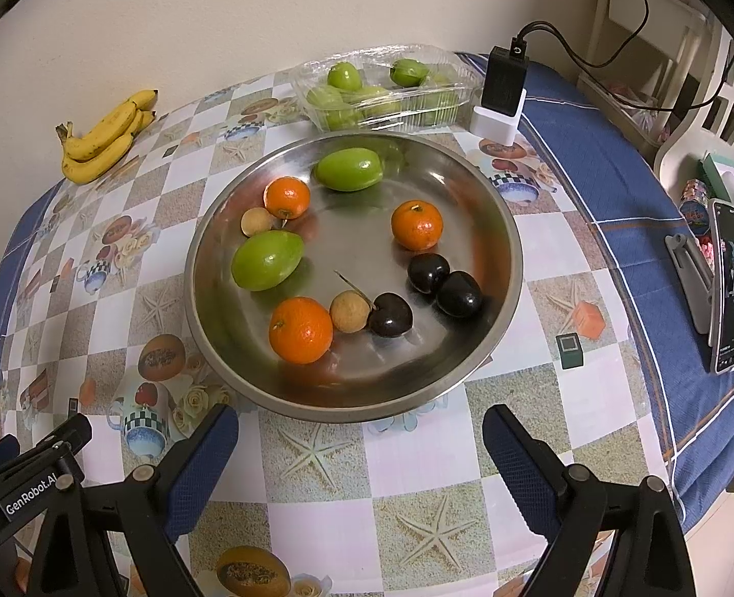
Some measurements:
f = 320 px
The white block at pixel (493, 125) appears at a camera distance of 271 mm.
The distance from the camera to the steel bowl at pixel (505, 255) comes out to 191 mm.
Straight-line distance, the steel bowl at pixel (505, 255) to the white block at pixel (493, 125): 175 mm.
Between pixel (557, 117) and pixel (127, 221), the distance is 560 mm.
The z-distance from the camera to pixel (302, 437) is 178 mm.
